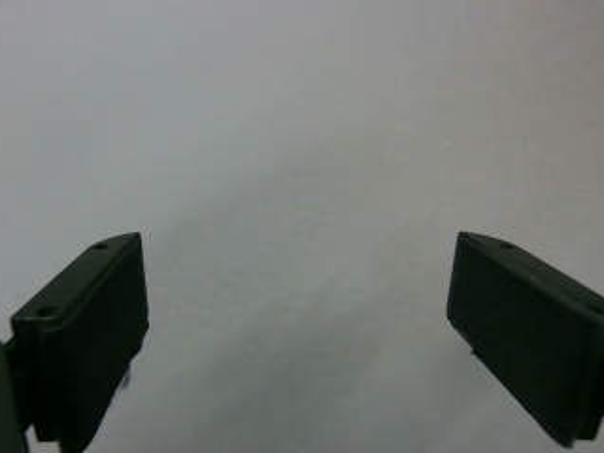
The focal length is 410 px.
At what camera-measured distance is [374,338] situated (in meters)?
0.137

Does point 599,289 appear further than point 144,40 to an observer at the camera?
No

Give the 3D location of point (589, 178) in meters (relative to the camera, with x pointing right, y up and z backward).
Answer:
(0.107, 0.018, -0.162)

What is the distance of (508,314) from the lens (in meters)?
0.084

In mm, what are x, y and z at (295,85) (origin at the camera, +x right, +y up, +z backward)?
(-4, 67, -195)

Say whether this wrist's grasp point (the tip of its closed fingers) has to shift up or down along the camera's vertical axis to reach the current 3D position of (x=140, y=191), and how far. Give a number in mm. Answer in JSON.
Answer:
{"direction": "up", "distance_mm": 22}

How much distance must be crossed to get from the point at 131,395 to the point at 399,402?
8.6cm

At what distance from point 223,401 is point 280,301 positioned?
3.8cm

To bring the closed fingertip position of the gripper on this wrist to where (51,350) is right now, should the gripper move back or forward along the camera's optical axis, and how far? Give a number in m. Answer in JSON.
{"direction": "back", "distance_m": 0.053}

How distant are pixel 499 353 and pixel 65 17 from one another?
11.02 inches

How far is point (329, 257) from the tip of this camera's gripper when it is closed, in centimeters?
3.9

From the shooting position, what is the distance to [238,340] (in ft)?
0.453

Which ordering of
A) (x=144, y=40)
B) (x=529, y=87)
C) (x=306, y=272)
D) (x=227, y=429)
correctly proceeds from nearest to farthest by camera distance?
(x=227, y=429) → (x=306, y=272) → (x=529, y=87) → (x=144, y=40)

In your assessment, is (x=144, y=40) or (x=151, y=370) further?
(x=144, y=40)

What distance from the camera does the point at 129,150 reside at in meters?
0.181

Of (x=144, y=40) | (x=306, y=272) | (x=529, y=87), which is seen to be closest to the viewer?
(x=306, y=272)

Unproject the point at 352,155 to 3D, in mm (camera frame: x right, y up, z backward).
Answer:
(20, 29, -173)

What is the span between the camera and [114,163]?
0.178 metres

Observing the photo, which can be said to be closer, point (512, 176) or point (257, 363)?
point (257, 363)

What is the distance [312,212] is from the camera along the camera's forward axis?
0.161 metres

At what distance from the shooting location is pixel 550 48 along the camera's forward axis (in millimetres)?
195

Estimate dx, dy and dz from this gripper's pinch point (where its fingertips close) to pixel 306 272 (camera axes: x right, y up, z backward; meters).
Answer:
(0.002, -0.009, -0.035)

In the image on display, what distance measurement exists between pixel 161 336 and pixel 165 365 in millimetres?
10

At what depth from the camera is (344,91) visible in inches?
7.52

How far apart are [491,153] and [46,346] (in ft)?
0.542

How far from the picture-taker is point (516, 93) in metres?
0.183
